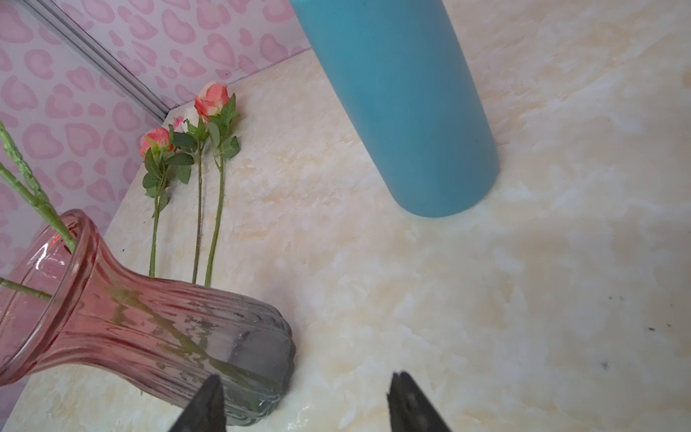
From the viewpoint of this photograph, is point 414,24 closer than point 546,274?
Yes

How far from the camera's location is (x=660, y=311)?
23.0 centimetres

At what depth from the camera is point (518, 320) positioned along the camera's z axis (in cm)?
25.9

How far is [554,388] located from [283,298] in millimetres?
236

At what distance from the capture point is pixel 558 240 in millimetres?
272

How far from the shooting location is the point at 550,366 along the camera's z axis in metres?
0.240

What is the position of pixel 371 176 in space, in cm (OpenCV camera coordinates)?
(2.7, -4.2, 38.4)

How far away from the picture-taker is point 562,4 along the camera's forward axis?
37.3 centimetres

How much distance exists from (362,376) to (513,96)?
0.933ft

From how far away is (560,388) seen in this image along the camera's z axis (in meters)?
0.233

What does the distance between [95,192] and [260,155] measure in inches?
19.48

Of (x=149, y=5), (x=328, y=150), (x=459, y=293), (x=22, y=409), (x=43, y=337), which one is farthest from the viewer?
(x=149, y=5)

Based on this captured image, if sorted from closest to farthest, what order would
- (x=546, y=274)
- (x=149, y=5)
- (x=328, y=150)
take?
(x=546, y=274), (x=328, y=150), (x=149, y=5)

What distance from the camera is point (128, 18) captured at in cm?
62.9

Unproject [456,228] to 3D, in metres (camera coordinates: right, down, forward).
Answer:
(0.095, 0.010, 0.311)

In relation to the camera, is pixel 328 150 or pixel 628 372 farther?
pixel 328 150

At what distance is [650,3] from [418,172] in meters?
0.265

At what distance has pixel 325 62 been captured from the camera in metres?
0.207

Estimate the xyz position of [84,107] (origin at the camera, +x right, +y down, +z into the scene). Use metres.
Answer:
(-0.606, -0.236, 0.696)

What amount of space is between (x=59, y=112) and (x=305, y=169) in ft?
2.062

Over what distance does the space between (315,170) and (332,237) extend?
0.343ft

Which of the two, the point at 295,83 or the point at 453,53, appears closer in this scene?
the point at 453,53

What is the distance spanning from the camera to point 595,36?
13.25 inches
